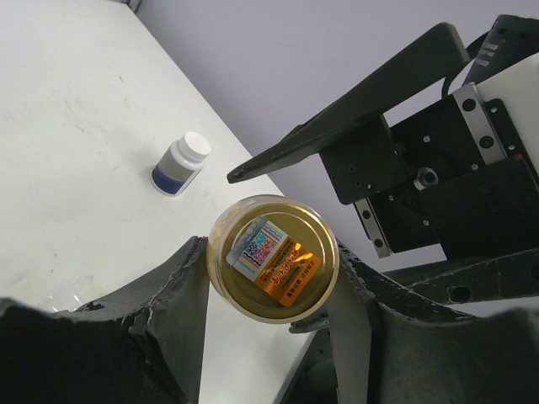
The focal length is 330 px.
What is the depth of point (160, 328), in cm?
7.8
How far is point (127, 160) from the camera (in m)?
0.44
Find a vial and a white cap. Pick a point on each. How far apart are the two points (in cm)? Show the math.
Vial: at (180, 163), depth ≈ 41.4 cm
White cap: at (194, 145), depth ≈ 41.1 cm
Offset in the image plane ≈ 2.9 cm
Depth offset = 41.4 - 41.1 = 0.3 cm
Distance = sqrt(offset in the image plane^2 + depth offset^2) = sqrt(2.9^2 + 0.3^2) = 2.9 cm
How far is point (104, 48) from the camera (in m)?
0.54
